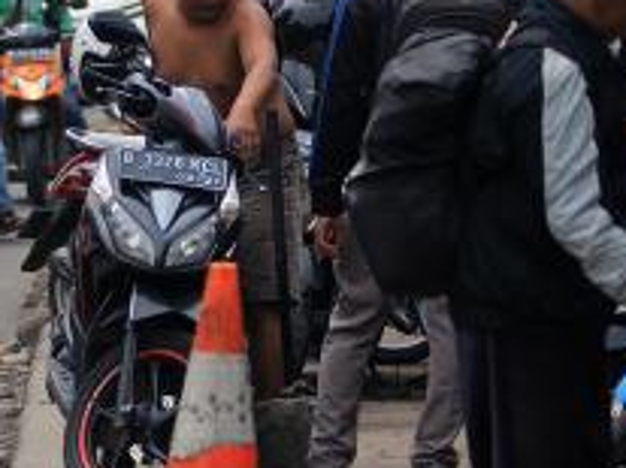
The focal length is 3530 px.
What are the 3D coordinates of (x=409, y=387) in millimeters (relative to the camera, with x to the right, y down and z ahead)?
(371, 591, 13537)

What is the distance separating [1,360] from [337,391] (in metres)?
4.26

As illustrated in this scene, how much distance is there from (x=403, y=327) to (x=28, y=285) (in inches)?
183

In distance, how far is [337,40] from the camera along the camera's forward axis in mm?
9862

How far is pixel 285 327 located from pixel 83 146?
2.75 feet

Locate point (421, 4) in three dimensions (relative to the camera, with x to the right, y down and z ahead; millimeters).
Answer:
(278, -587, 9031)

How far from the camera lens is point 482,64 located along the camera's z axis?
766 centimetres

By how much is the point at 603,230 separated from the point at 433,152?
0.46 m

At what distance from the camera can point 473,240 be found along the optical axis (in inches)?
302

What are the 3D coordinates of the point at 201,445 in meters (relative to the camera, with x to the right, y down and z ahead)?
(-0.23, 0.43, 7.20)

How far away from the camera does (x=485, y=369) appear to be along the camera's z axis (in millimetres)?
7777

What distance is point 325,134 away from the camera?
9678 millimetres

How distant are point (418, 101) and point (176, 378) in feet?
9.39

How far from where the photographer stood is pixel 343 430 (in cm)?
1059

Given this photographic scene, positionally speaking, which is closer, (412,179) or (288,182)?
(412,179)

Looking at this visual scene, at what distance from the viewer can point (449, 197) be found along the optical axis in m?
7.68

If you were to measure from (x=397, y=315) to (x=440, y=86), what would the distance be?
5.67 meters

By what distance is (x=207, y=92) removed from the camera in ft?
35.8

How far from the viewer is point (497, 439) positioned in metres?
7.70
